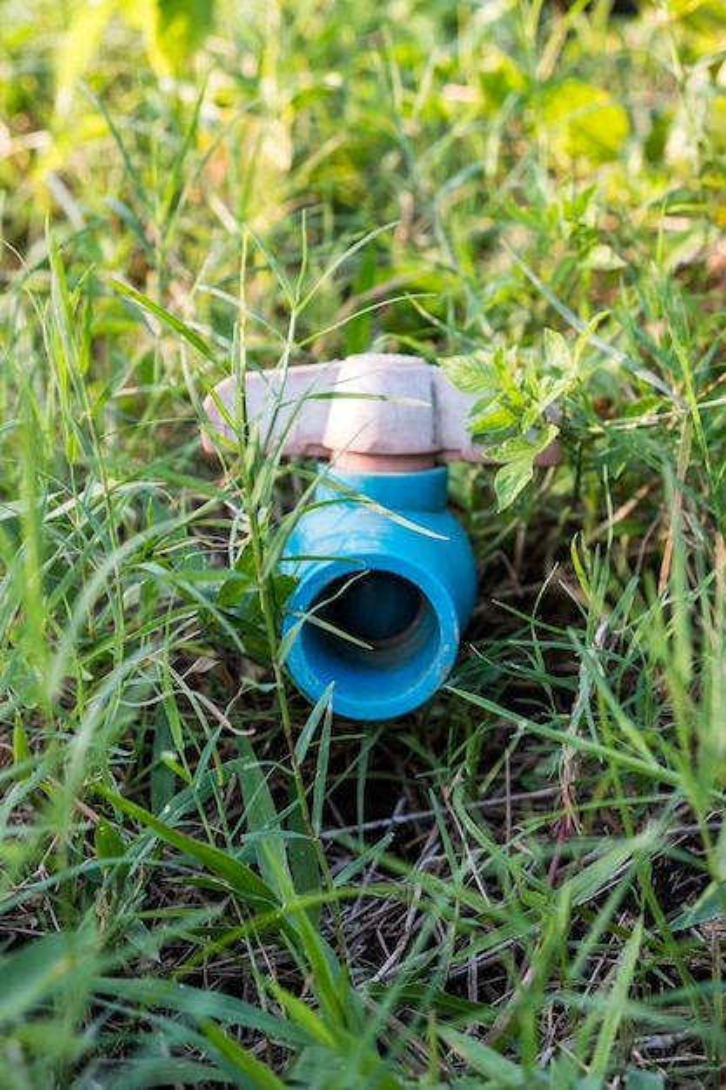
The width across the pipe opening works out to three centimetres.
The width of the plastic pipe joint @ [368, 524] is eight centimetres.
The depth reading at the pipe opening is forty-one centimetres.
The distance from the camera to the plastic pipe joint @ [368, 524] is thirty-eight centimetres.
